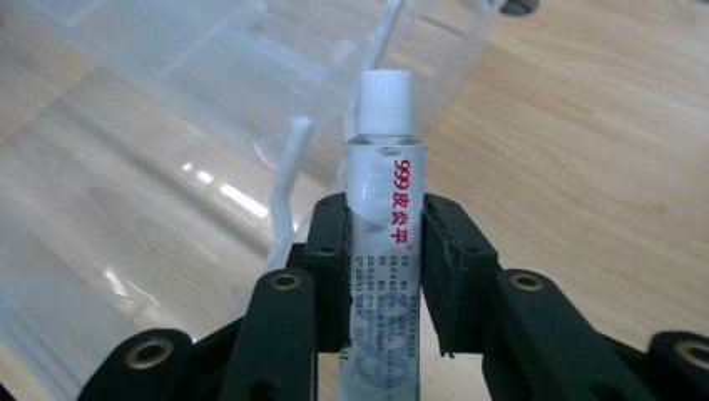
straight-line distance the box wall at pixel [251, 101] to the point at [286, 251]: 147 mm
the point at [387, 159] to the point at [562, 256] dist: 225 mm
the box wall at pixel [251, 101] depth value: 328 mm
